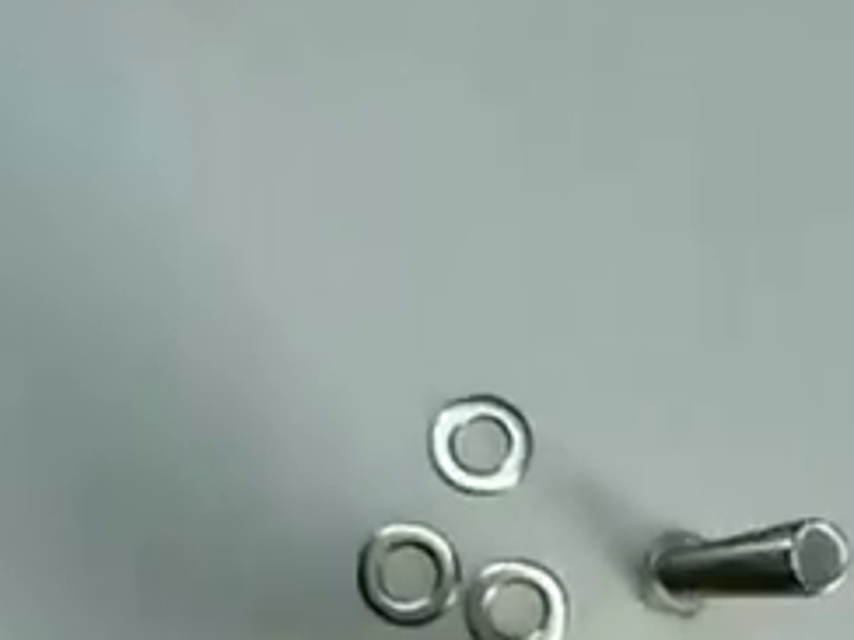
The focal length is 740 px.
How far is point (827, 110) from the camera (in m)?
0.167
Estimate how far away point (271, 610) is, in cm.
13.4
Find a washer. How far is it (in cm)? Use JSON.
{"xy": [477, 410], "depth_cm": 14.5}
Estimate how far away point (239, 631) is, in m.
0.133
